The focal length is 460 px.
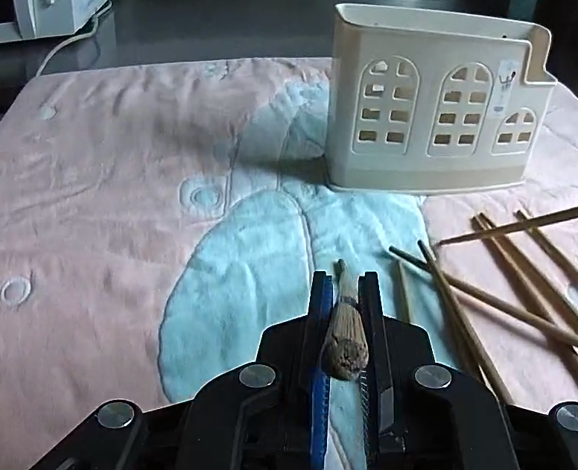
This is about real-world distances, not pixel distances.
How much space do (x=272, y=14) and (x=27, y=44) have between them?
0.491m

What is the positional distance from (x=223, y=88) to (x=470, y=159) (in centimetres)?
30.7

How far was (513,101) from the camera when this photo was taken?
0.333 m

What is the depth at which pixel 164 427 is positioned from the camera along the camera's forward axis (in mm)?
71

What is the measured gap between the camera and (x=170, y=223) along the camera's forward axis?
0.343 meters

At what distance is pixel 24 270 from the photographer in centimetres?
29.6

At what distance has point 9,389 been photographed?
227 millimetres

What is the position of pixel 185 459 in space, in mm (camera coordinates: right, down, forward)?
(-15, 31, 57)

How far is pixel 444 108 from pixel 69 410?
331 mm

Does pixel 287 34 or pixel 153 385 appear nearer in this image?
pixel 153 385

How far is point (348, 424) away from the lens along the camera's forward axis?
23.2 cm

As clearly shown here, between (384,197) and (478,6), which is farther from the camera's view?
(478,6)

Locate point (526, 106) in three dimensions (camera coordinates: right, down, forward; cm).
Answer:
(19.9, -10.5, 33.8)

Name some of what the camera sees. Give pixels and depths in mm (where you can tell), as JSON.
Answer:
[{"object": "pink towel", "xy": [83, 210], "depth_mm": 348}, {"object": "wooden chopstick", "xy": [344, 340]}, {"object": "cream utensil holder", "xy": [441, 106], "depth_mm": 328}]

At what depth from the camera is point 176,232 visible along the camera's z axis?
1.105ft

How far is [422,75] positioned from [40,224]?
319mm

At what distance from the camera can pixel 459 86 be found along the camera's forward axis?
12.45 inches

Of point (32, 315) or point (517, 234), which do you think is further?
point (517, 234)
